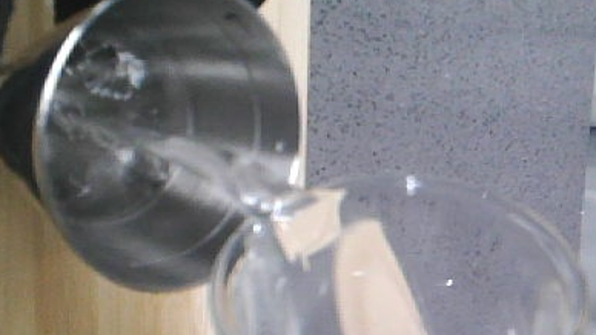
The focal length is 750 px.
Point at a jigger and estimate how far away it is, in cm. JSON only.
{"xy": [123, 120], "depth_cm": 12.9}
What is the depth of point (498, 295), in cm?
13.9
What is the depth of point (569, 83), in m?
0.54
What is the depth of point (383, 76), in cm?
38.5
